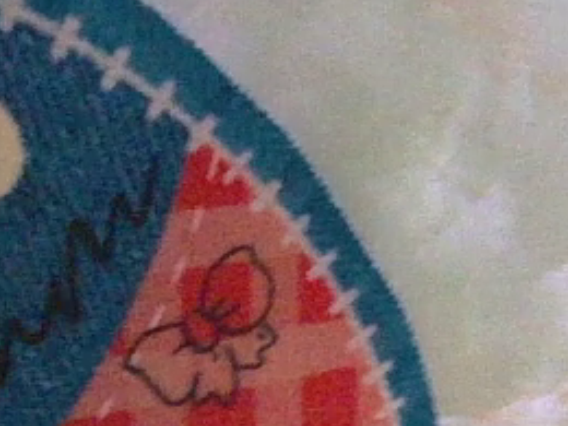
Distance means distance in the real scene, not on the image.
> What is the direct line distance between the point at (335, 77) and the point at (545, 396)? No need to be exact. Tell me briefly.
I'd say 0.06 meters.
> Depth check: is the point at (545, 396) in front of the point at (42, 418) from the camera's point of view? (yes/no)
No
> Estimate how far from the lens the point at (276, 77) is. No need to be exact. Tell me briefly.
Somewhere near 0.10 meters.
